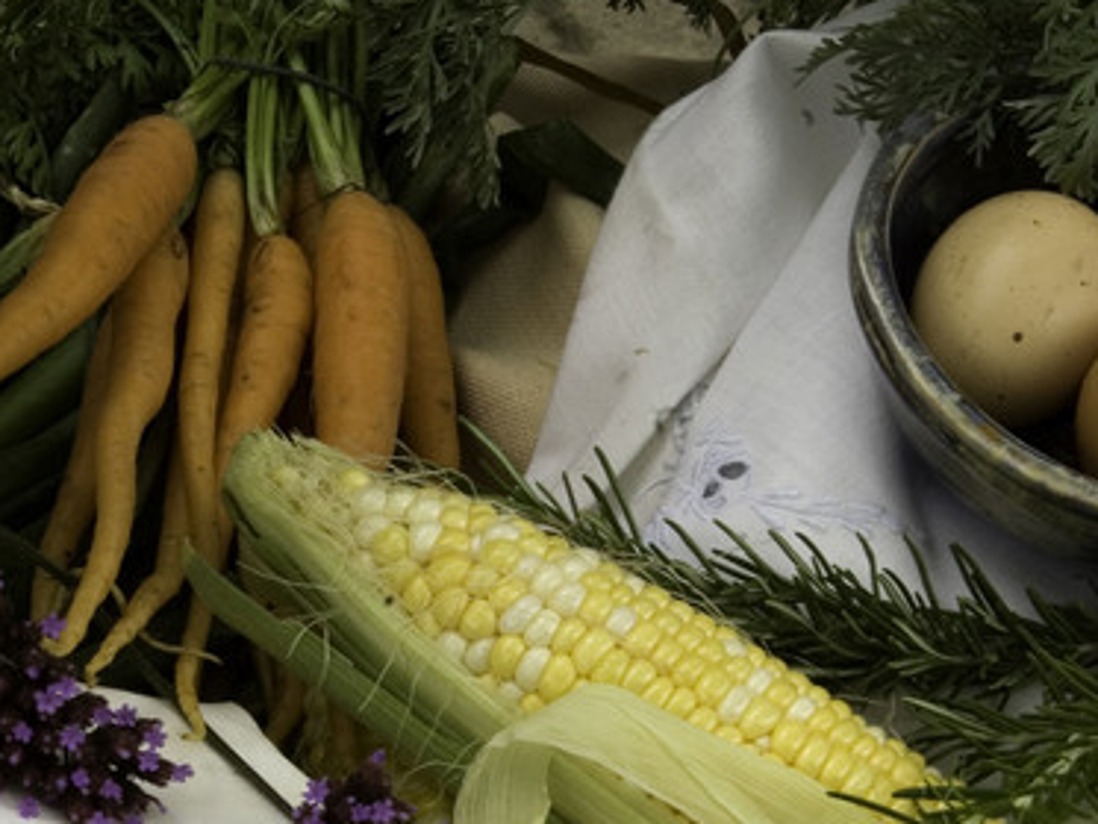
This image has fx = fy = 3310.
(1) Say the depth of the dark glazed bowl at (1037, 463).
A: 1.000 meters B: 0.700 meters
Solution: B: 0.700 meters
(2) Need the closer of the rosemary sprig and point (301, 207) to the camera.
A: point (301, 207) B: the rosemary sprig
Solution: B: the rosemary sprig
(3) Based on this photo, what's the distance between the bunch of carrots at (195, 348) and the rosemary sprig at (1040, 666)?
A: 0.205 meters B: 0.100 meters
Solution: A: 0.205 meters
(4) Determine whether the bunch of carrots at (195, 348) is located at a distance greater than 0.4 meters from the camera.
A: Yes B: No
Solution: A: Yes
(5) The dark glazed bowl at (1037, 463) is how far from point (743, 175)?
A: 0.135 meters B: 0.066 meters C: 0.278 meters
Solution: A: 0.135 meters
